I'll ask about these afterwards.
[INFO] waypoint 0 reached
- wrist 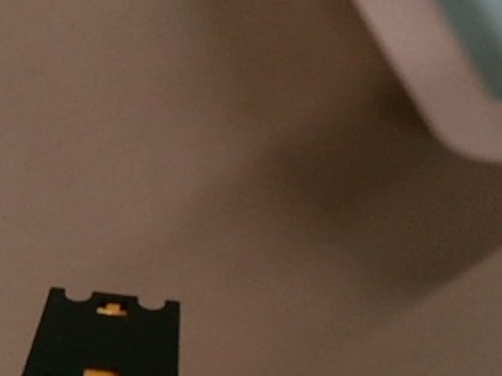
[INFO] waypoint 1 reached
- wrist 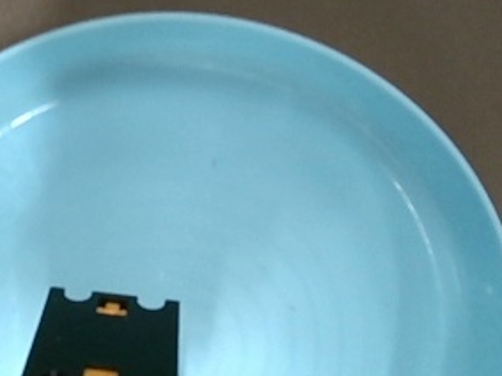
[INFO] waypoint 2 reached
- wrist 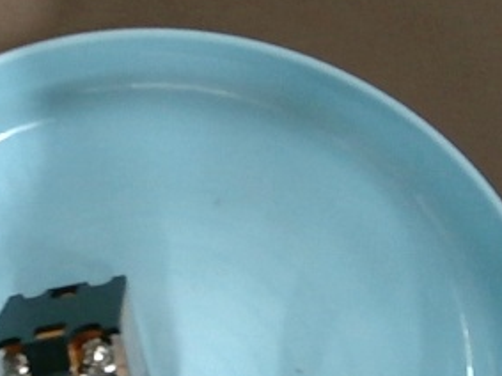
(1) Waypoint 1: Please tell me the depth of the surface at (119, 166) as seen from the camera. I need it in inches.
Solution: 7.1 inches.
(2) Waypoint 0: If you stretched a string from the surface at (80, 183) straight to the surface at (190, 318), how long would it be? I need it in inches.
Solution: It's about 4.1 inches.
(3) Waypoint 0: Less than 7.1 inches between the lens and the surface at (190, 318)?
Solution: No
